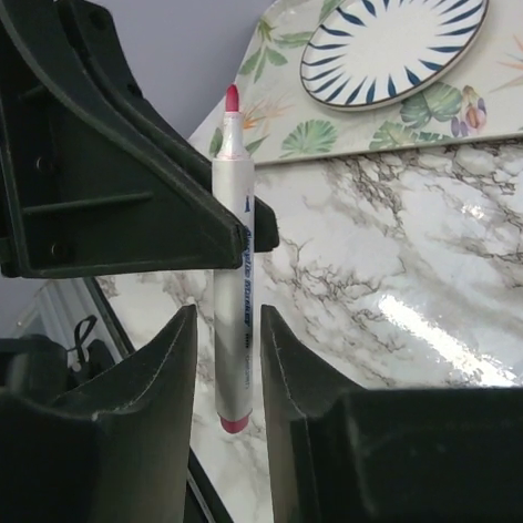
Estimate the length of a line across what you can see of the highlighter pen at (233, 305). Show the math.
True span ≈ 11.2 cm
Endpoints: (233, 85), (233, 433)
Apparent span = 433 - 85 = 348 px
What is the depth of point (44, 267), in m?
0.150
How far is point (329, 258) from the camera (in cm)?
41.5
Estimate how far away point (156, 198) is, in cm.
13.4
